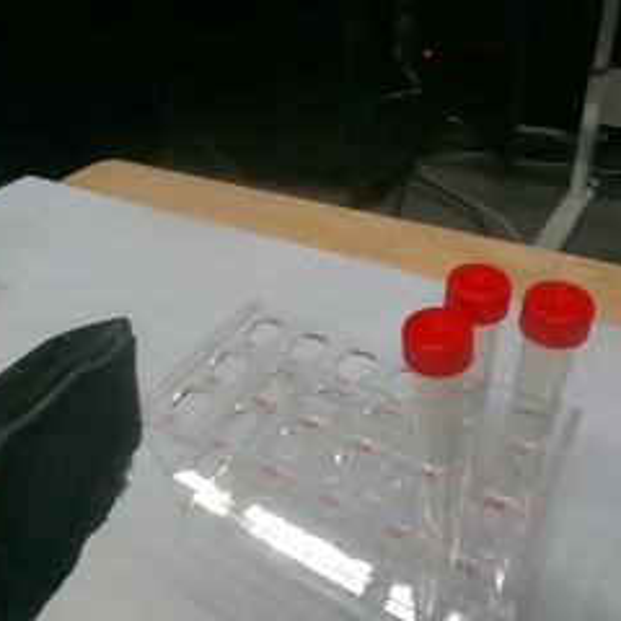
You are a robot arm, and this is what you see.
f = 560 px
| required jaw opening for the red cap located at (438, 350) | 1.9 centimetres. |
